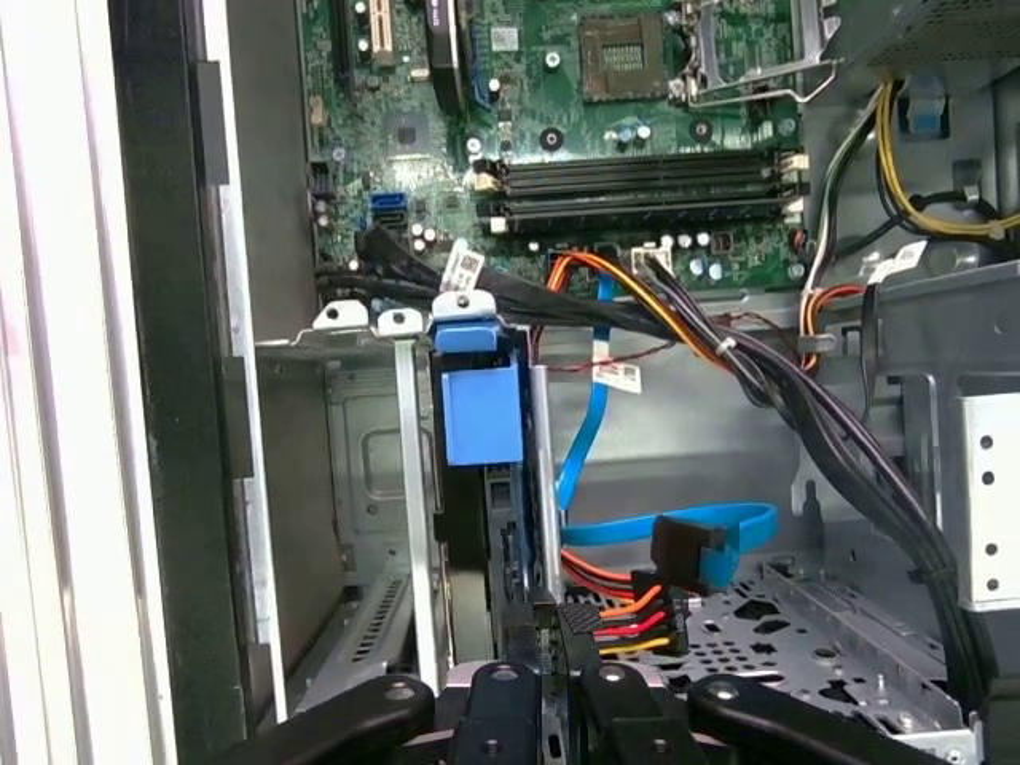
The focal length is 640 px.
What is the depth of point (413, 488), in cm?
17.9
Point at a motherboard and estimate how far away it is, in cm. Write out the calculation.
Pixel: (526, 128)
Edges: (308, 145), (799, 145)
Size in pixels = 799 - 308 = 491 px
Physical size: about 24.5 cm
Depth = focal length * physical size / size in pixels = 640 * 24.5 / 491 = 31.9 cm
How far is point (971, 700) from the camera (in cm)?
19.5
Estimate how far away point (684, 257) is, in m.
0.314
